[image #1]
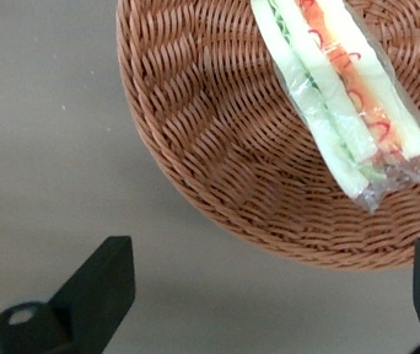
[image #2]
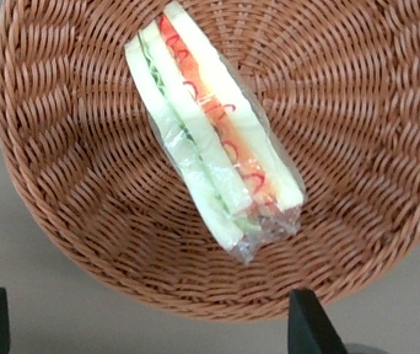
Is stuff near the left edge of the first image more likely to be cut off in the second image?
Yes
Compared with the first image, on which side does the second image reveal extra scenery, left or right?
Right
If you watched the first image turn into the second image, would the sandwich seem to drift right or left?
Left
